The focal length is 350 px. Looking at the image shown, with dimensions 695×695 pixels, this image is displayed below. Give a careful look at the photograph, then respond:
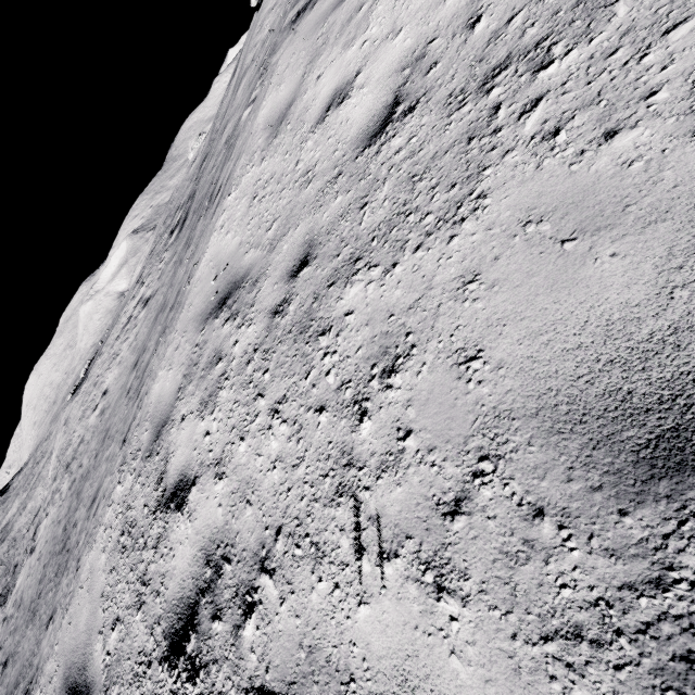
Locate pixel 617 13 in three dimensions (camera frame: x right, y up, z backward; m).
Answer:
(1.28, 1.59, -1.65)

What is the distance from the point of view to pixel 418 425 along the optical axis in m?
1.54

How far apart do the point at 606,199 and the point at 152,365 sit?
21.4 ft

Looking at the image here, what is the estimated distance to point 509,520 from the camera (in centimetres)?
117

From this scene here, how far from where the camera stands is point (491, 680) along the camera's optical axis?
1.08m

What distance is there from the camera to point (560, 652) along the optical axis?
3.22 feet

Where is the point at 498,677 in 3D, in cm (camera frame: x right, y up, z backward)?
(46, -101, -107)

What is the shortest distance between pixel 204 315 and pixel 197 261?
2062mm

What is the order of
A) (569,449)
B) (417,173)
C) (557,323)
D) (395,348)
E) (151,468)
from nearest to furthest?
1. (569,449)
2. (557,323)
3. (395,348)
4. (417,173)
5. (151,468)

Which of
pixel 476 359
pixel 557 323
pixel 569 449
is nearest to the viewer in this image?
pixel 569 449

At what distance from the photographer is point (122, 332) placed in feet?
62.1

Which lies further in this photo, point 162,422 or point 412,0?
point 162,422

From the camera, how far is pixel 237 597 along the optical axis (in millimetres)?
2086

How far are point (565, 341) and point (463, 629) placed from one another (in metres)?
1.04

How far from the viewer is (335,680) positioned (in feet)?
4.79

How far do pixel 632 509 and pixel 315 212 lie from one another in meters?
2.87

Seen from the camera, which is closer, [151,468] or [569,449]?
[569,449]

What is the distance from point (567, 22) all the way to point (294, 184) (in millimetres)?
2491

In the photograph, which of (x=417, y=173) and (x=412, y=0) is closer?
(x=417, y=173)

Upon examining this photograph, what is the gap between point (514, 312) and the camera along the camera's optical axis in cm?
138

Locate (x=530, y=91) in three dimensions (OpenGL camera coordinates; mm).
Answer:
(966, 1350, -1835)

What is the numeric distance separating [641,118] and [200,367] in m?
3.73

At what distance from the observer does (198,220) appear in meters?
9.23
